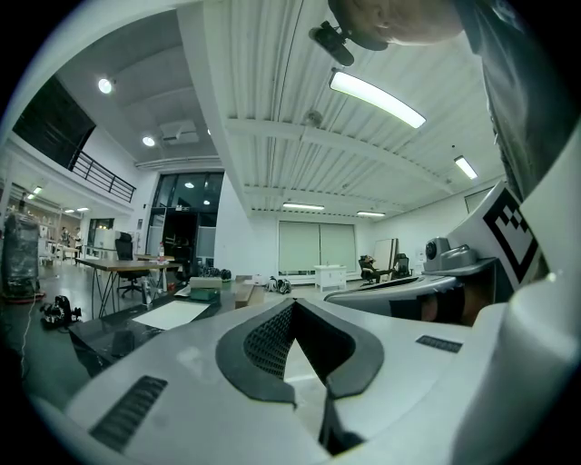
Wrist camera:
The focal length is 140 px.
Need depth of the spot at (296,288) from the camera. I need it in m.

4.61 m.

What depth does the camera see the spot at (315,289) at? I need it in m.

4.47 m.

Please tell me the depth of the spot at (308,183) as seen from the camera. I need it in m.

3.17 m.

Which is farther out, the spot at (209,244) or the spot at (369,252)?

The spot at (369,252).

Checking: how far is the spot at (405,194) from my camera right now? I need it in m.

3.42 m.

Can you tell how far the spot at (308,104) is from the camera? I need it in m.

1.27 m.

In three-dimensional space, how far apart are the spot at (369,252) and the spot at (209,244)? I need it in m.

6.89 m.

